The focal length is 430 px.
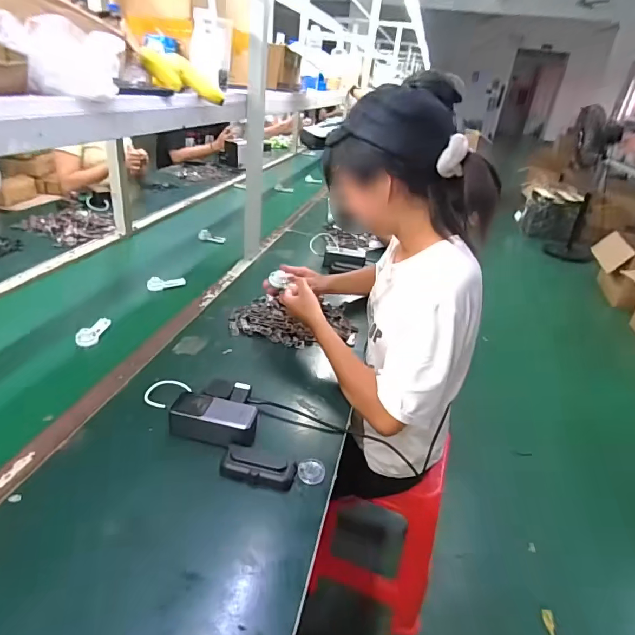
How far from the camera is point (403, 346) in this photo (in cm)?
74.9

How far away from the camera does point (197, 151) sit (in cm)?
231.5

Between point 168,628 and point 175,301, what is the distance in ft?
2.450

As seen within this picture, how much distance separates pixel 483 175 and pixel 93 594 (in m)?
0.760

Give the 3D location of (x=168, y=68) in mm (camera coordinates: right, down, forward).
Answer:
(-297, -497, 853)

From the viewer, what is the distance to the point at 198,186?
1951 mm

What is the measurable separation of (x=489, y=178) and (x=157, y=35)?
0.904m

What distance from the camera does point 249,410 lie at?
26.51 inches

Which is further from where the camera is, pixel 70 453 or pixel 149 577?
pixel 70 453

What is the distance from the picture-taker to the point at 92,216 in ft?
4.509

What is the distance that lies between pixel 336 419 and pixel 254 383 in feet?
0.587

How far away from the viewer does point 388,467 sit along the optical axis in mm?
904

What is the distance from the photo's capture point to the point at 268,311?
3.220 ft

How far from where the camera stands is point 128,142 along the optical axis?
6.310 feet

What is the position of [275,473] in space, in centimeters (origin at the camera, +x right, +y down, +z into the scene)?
(-6.0, 22.4, 61.5)

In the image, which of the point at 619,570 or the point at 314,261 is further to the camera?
the point at 619,570

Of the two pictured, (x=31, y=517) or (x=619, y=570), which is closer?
(x=31, y=517)

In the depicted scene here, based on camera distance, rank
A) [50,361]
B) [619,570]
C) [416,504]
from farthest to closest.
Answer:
[619,570] → [416,504] → [50,361]

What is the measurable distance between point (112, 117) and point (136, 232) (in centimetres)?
77.3

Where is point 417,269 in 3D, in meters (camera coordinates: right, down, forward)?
(0.182, -0.087, 0.785)

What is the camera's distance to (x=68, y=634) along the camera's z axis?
42.5 centimetres

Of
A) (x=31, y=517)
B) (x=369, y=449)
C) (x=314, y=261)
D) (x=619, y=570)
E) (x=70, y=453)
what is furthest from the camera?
(x=619, y=570)

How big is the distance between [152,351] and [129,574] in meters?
0.431
